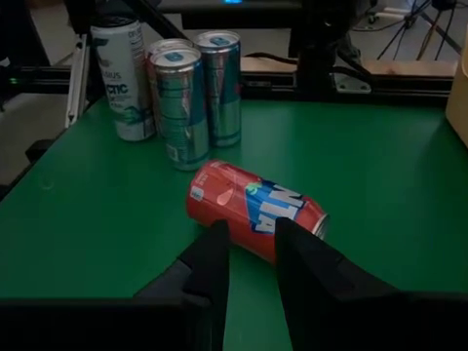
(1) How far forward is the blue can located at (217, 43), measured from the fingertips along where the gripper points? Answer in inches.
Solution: 11.3
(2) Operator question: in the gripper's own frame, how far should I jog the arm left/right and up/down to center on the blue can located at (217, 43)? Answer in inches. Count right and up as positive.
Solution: [-0.3, 2.8]
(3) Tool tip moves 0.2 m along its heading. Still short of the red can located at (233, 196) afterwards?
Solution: nope
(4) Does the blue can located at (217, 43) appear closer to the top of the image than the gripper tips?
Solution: yep
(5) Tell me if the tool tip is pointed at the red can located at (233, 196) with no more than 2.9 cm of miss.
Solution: nope
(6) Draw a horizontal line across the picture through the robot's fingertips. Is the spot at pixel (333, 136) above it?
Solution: yep
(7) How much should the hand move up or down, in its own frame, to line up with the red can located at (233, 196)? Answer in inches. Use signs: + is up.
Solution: -2.2
